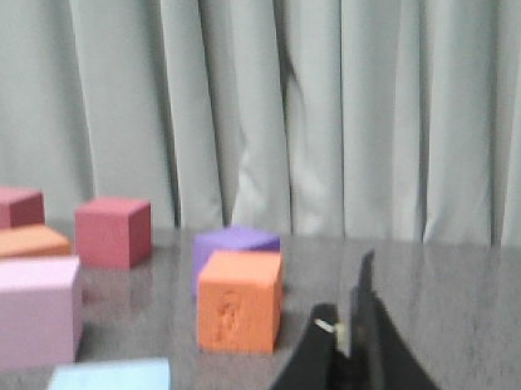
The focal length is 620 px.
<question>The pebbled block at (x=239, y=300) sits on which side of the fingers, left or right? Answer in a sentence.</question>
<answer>To reach the pebbled block at (x=239, y=300), the hand has to go left.</answer>
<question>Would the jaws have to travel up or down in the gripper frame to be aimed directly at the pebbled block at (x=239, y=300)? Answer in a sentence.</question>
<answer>For pointing at the pebbled block at (x=239, y=300), the required vertical shift in the gripper's frame is down.</answer>
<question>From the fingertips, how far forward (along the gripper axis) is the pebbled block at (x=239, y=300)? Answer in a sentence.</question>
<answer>In the pointing direction, the distance still to close between the jaws and the pebbled block at (x=239, y=300) is 316 millimeters.</answer>
